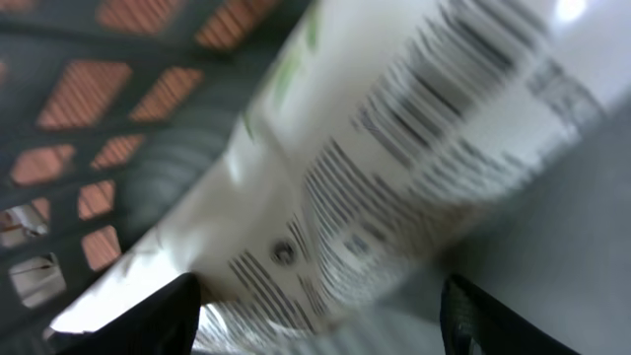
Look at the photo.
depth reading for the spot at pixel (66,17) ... 5.6 centimeters
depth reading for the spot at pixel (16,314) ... 11.4 centimeters
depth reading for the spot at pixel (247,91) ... 10.6 centimeters
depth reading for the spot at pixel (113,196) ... 13.1 centimeters
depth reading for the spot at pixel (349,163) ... 6.5 centimeters
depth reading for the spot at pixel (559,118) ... 5.0 centimeters
